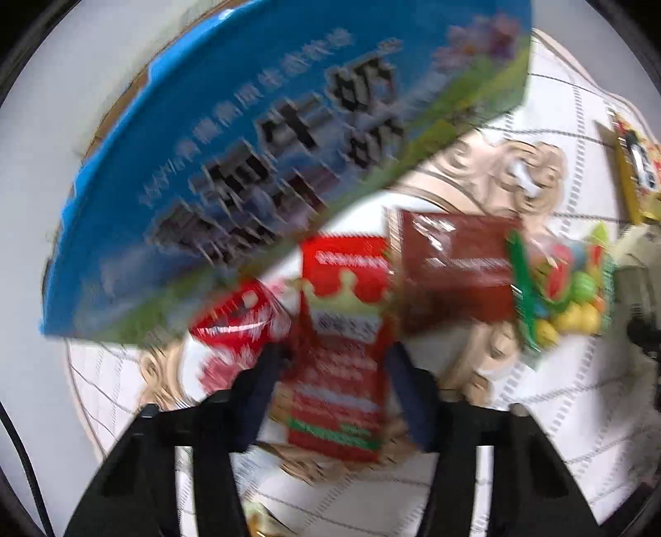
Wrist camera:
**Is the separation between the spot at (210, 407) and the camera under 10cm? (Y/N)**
Y

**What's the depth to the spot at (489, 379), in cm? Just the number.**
11.3

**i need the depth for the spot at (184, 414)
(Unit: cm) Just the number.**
6.6

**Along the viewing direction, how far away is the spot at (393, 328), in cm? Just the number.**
12.1

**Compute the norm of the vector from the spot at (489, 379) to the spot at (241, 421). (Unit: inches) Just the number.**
4.8

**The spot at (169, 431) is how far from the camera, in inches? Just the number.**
2.3

